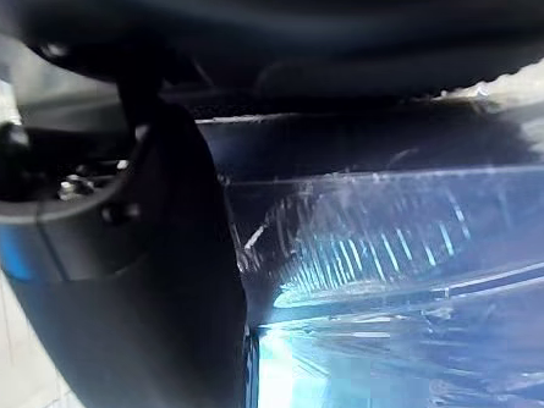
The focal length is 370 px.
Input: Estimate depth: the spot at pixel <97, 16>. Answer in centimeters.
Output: 4.6cm
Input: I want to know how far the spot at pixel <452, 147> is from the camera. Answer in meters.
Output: 0.066m
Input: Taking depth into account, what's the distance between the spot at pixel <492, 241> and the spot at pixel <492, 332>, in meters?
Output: 0.022m
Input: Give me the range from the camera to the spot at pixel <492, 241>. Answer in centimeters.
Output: 6.4cm
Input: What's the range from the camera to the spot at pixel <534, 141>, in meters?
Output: 0.063m
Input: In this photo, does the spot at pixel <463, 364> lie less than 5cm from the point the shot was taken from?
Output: no
